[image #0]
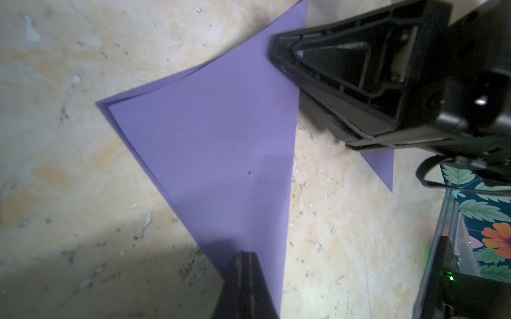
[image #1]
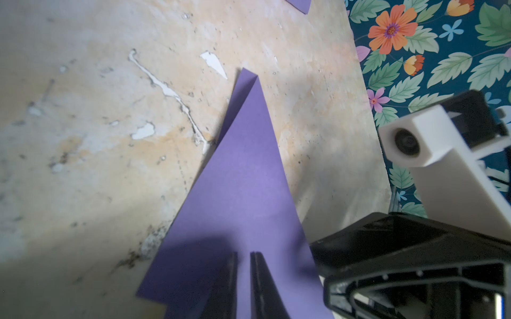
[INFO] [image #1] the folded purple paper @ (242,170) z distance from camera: 4.5 inches
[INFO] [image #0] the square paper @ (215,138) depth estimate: 3.8 inches
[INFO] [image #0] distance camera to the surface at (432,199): 12.3 inches
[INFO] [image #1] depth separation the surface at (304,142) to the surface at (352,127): 5.0 inches
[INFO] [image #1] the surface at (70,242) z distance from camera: 2.4 inches
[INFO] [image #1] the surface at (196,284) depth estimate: 3.3 inches
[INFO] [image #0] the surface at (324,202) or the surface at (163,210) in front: the surface at (163,210)
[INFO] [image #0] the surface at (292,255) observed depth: 4.5 inches
